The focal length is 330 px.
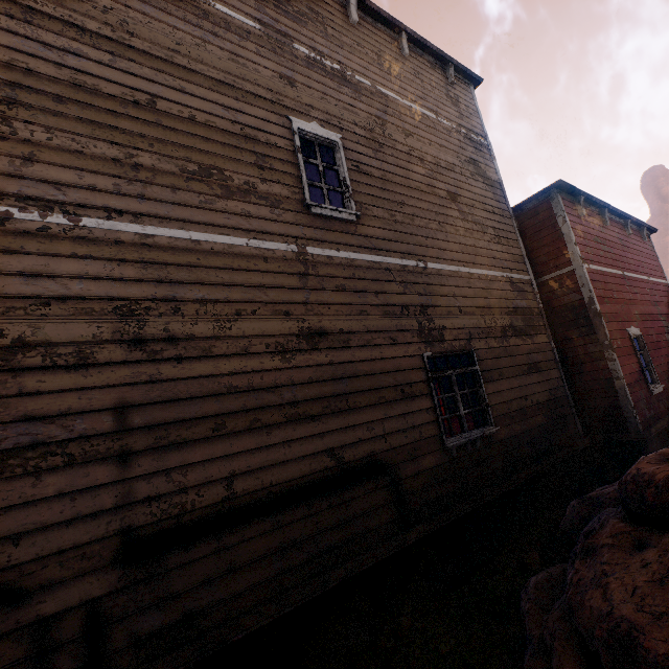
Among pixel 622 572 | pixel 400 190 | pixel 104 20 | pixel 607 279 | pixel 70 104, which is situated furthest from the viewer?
pixel 607 279

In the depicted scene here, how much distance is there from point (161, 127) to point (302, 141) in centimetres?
452

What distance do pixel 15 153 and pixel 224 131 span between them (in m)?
2.34

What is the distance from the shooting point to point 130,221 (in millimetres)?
3623

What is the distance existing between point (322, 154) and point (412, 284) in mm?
4758

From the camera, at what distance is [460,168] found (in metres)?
8.05

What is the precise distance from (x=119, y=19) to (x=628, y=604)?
785 centimetres

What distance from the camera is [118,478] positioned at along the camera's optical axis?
2977 millimetres

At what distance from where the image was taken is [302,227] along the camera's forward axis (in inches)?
193

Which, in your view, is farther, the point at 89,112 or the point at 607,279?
the point at 607,279

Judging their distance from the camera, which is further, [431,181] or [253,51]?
[431,181]

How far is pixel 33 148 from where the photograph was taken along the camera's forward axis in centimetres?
331

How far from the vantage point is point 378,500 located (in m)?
4.37

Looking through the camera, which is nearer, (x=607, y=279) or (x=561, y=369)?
(x=561, y=369)

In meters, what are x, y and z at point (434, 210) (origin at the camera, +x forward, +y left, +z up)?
(6.91, -2.06, 2.56)

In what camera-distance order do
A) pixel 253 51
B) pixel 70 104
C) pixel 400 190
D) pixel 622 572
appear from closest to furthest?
1. pixel 622 572
2. pixel 70 104
3. pixel 253 51
4. pixel 400 190

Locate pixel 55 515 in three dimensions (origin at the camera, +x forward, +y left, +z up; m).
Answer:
(2.70, 2.25, -1.46)

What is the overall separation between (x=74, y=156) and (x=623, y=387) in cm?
1048

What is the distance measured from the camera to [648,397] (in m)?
8.23

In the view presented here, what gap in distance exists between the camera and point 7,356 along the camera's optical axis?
9.20ft

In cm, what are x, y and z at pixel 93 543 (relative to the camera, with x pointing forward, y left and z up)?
(279, 201, -174)

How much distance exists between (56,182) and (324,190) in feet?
11.3

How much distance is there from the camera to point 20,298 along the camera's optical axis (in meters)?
2.95
